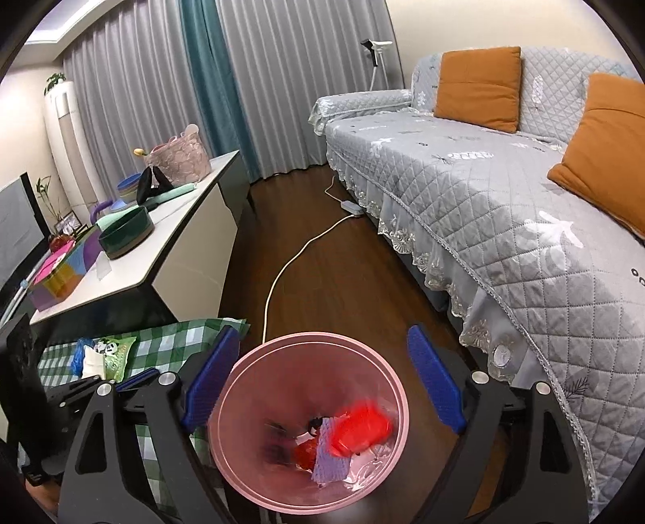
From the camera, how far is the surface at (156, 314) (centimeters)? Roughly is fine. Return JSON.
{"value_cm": 34}
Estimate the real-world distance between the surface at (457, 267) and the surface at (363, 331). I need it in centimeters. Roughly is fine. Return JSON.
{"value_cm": 33}
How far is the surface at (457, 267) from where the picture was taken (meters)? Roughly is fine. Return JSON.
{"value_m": 0.42}
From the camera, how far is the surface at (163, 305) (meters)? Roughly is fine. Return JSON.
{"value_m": 0.35}
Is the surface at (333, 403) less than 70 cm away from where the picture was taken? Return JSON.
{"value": true}
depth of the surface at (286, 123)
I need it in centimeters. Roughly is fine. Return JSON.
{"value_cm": 182}
